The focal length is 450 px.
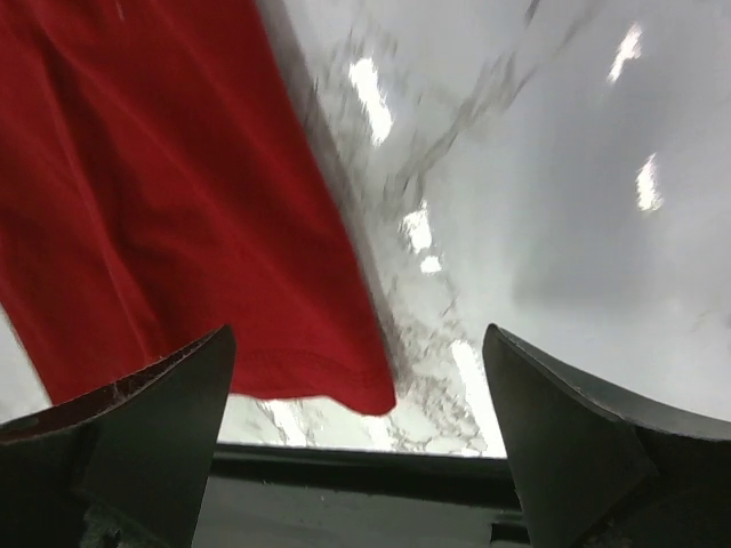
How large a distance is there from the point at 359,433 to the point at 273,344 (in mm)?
70

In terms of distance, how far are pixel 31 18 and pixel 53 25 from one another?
15 millimetres

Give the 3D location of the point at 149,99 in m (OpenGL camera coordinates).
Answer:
(-0.080, 0.066, -0.166)

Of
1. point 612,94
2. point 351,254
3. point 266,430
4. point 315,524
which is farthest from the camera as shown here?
point 315,524

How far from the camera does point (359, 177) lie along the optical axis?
0.158 m

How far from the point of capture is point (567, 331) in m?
0.161

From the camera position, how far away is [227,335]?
143mm

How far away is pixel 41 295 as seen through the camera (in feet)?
0.884

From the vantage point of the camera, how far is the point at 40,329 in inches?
11.29

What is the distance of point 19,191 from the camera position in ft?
0.755

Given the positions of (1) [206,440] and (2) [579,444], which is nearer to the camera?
(2) [579,444]

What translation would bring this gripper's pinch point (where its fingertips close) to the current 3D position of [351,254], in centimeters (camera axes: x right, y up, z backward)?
(-0.3, 2.9, -2.4)

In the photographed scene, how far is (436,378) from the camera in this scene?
0.196 meters

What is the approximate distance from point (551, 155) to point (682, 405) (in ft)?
0.348

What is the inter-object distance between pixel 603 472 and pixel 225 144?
0.503 feet

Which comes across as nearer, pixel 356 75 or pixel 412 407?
pixel 356 75

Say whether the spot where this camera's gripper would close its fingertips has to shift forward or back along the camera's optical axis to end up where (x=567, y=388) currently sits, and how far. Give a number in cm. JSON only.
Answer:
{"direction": "back", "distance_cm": 5.8}

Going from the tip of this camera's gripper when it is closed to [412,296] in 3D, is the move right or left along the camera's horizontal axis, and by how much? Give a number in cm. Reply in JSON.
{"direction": "right", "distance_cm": 2.1}

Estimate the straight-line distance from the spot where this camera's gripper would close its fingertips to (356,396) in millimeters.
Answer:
67

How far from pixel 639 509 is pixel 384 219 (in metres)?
0.117

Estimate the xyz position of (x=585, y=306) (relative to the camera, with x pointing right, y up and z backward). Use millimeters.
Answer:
(77, -11, -153)

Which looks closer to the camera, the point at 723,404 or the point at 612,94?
the point at 612,94

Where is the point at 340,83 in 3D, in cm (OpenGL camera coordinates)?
(-0.7, 6.1, -14.3)

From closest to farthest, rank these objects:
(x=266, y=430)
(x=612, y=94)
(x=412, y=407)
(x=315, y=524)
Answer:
(x=612, y=94) < (x=412, y=407) < (x=266, y=430) < (x=315, y=524)

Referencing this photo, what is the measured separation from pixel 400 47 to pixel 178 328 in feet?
0.545

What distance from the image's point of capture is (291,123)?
0.153 m

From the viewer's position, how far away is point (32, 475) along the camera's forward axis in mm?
59
